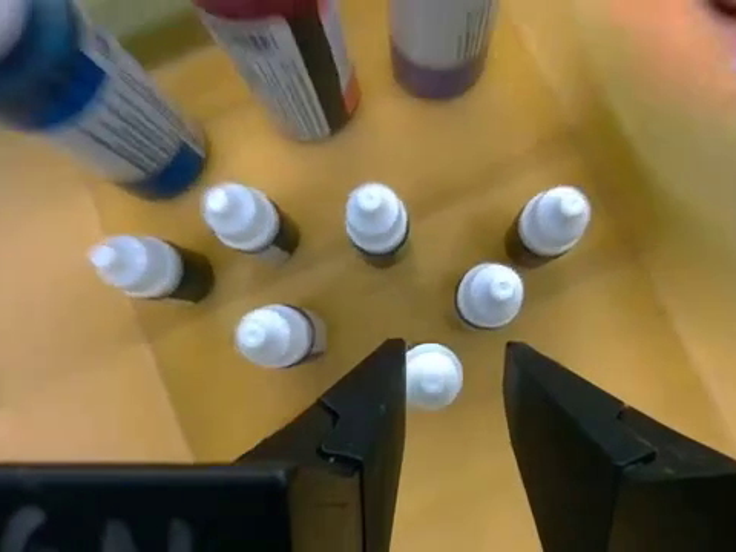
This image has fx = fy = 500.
Suppose a light puff of air blows the small bottle located at (157, 270) slightly toward the camera's left. Do the small bottle located at (157, 270) and the red bottle located at (279, 36) end up closer together or further apart?
1) further apart
2) closer together
1
Treating the image as a 2D array with row 0 at the bottom, is the small bottle located at (157, 270) in a higher-numbered row than the red bottle located at (279, 36)?
1) no
2) yes
1
Hand placement for shoving the red bottle located at (279, 36) toward the gripper: right or left side of it, from the camera's view?
1) left
2) right
1
Would the horizontal pixel coordinate of the centre be larger than that of the small bottle located at (157, 270)?
1) yes
2) no
1
